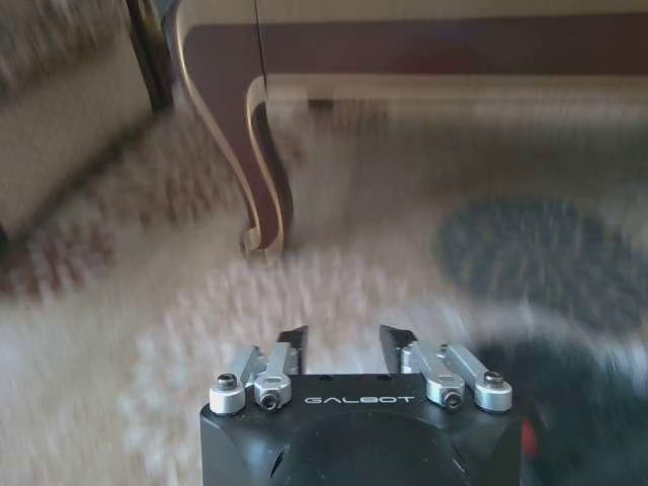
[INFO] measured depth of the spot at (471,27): 44.3cm
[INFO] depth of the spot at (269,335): 59.4cm
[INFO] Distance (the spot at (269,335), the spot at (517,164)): 71.0cm
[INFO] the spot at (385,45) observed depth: 46.6cm
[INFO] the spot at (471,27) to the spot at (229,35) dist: 28.3cm
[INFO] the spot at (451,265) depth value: 68.6cm
